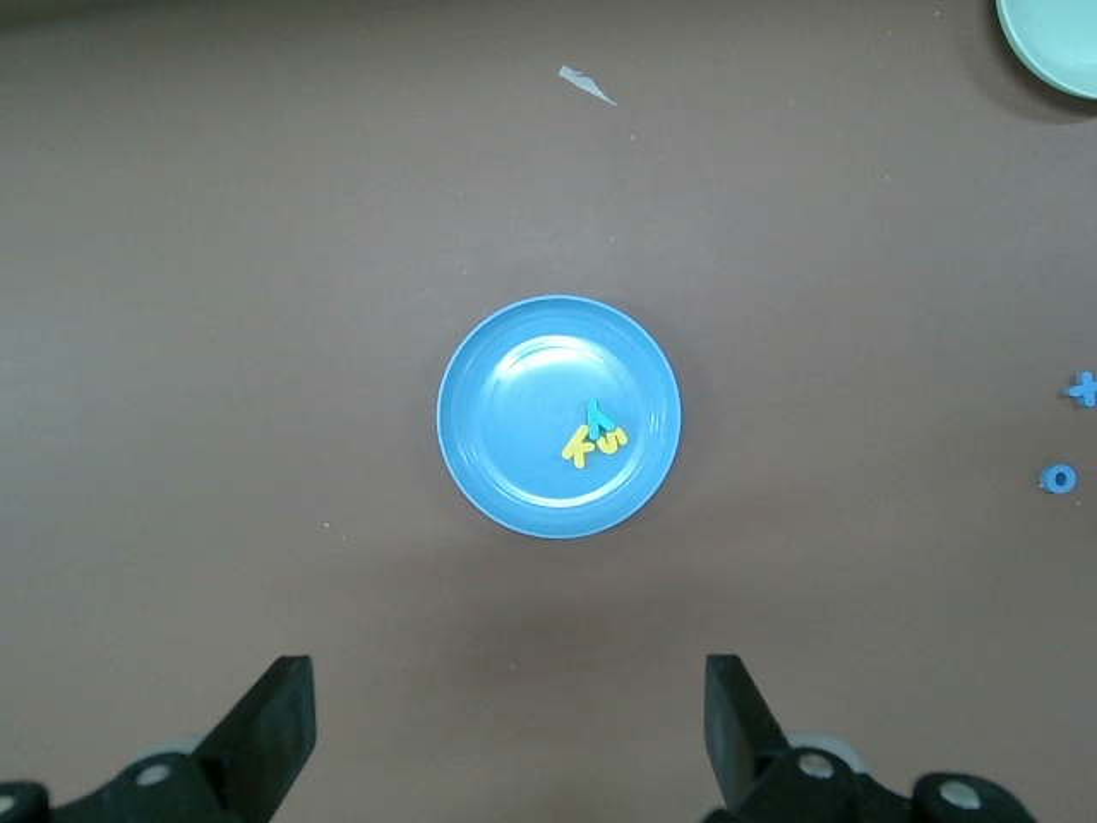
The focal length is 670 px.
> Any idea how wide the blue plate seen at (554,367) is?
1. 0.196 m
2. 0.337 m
1
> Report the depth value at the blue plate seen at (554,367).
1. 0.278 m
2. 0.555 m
2
